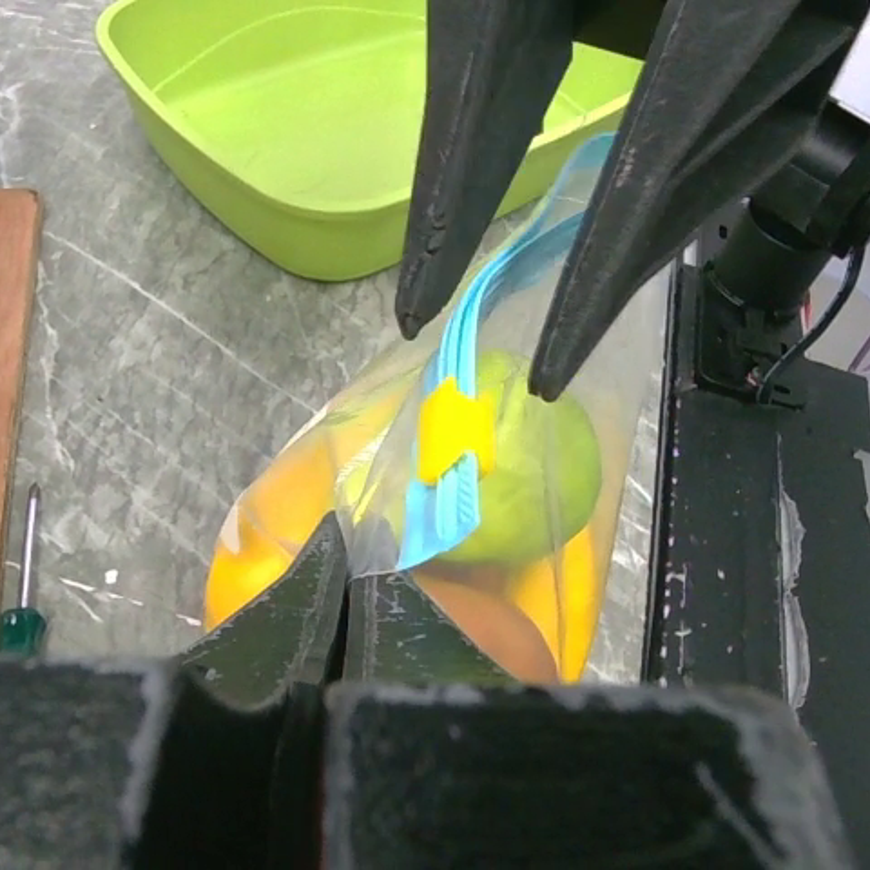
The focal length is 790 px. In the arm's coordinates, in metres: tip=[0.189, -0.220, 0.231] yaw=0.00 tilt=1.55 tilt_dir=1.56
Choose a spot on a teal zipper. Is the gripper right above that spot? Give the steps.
Teal zipper: pixel (437, 499)
Going straight down, the gripper lands at: (361, 531)
Error right in the picture: about 0.012 m
Error up in the picture: about -0.007 m (as if seen from straight overhead; perspective puts the point's pixel above the landing spot)
Picture right, in the arm's axes = (cos(yaw), sin(yaw)) = (cos(0.00), sin(0.00)) = (1.000, 0.000)
Picture up, in the arm's axes = (-sin(yaw), cos(yaw)) = (0.000, 1.000)
Move = error right * picture right + error up * picture up = 0.012 * (1.000, 0.000) + (-0.007) * (0.000, 1.000) = (0.012, -0.007) m
New position = tip + move = (0.189, -0.220) + (0.012, -0.007) = (0.201, -0.227) m
Length of the move = sqrt(0.012^2 + (-0.007)^2) = 0.014 m
Lined up (within 0.02 m)? 0.014 < 0.02, so yes
